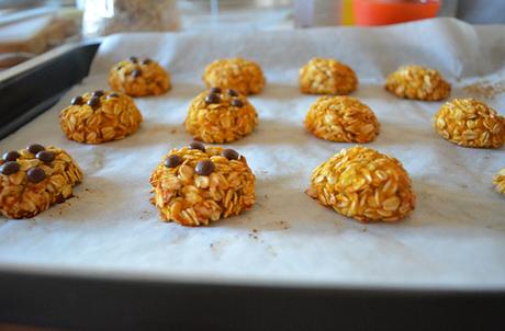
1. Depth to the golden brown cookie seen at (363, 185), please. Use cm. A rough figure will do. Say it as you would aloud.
thirty-four centimetres
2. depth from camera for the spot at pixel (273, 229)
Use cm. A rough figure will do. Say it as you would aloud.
thirty-three centimetres
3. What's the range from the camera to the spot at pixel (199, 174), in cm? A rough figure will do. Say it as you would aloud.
thirty-four centimetres
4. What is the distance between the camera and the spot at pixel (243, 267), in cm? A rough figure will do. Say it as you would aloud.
thirty centimetres
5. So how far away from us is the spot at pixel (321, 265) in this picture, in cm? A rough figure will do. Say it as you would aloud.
thirty centimetres
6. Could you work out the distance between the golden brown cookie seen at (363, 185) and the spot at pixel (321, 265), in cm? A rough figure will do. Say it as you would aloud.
five centimetres
